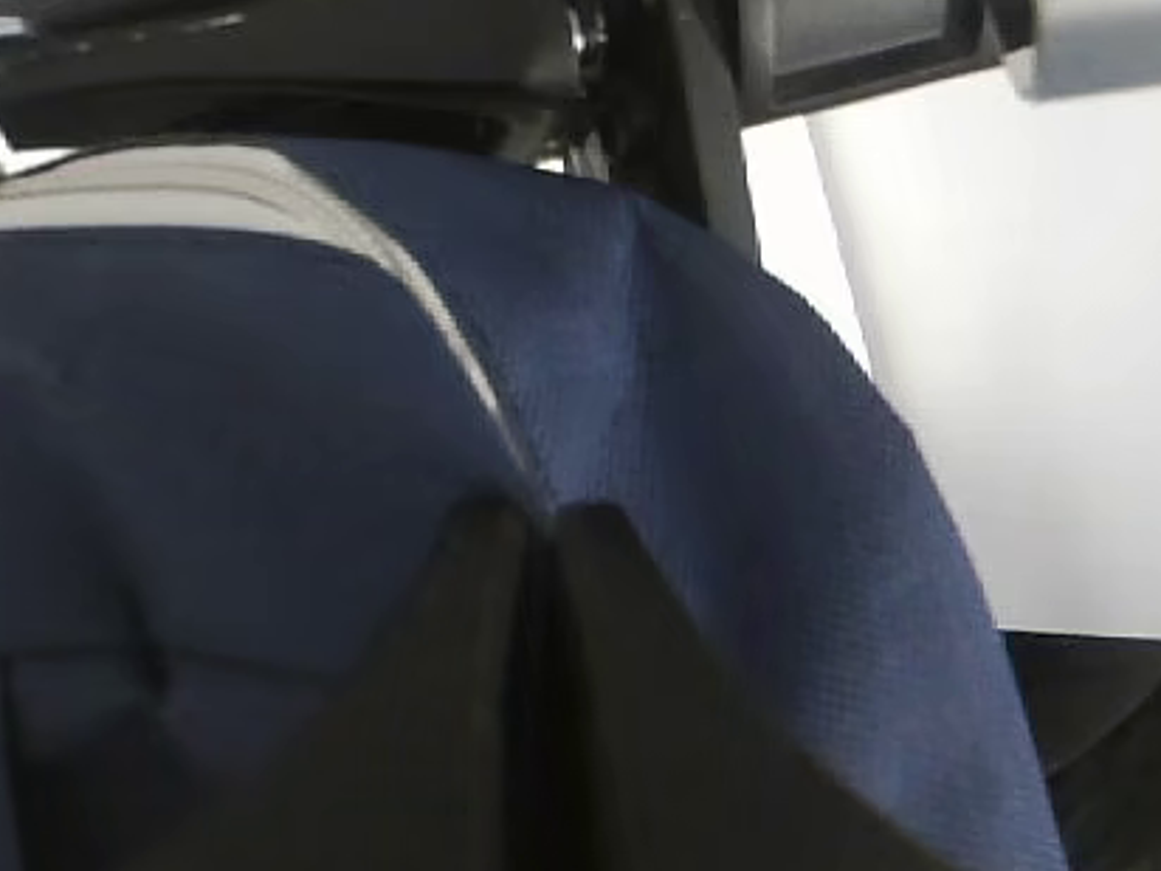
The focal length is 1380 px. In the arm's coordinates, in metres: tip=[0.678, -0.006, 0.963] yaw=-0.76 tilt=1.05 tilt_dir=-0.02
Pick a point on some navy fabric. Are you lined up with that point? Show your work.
Navy fabric: at (686, 393)
Where the gripper would land if it went straight down: left of the image
Offset right in the image ~ 0.015 m
Offset up in the image ~ 0.024 m
Image right, in the arm's axes = (cos(yaw), sin(yaw)) = (cos(-0.76), sin(-0.76)) = (0.725, -0.689)
Image up, in the arm's axes = (-sin(yaw), cos(yaw)) = (0.689, 0.725)
Move = offset right * image right + offset up * image up = 0.015 * (0.725, -0.689) + 0.024 * (0.689, 0.725) = (0.027, 0.007) m
Goal = tip + move = (0.678, -0.006) + (0.027, 0.007) = (0.705, 0.001) m
Length of the move = sqrt(0.027**2 + 0.007**2) = 0.028 m
Lined up (within 0.02 m)? 0.028 >= 0.02, so no
